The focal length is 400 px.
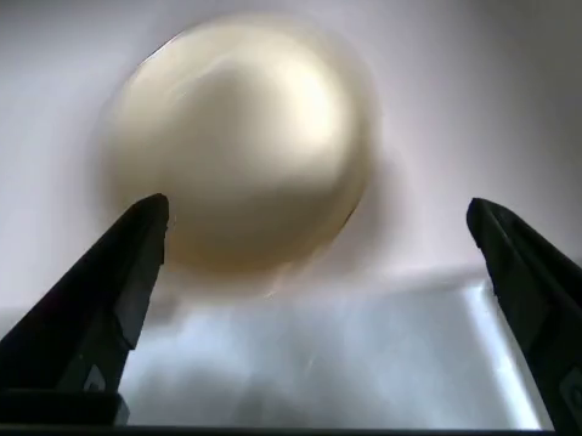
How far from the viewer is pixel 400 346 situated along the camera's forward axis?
572 millimetres

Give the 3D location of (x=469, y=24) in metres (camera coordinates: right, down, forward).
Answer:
(0.095, -0.103, 0.210)

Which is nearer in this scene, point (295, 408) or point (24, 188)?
point (24, 188)

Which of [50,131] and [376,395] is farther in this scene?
[376,395]

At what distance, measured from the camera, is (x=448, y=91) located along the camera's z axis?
0.678 ft

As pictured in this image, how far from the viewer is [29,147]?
26.4 cm

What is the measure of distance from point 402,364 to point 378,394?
0.05 metres

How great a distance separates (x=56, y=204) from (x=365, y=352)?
0.47 meters

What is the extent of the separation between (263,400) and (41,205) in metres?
0.46

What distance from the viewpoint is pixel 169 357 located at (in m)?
0.64

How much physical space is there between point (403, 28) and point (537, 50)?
0.07 meters

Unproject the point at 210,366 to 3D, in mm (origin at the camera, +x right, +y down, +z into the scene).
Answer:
(-126, 233, 622)

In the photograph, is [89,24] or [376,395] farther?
[376,395]

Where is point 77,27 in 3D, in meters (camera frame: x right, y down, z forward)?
(-0.151, -0.135, 0.277)

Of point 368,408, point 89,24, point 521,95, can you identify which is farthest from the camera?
point 368,408

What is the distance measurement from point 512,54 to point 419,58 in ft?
0.15

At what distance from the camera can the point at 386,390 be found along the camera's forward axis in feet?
1.85

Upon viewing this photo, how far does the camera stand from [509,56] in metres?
0.20

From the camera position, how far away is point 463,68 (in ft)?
0.68

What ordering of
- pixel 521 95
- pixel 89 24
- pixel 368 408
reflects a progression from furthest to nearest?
1. pixel 368 408
2. pixel 89 24
3. pixel 521 95

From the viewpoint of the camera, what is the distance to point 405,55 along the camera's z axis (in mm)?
216

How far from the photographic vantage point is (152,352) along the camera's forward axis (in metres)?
0.64

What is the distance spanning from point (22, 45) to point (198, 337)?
0.47 meters
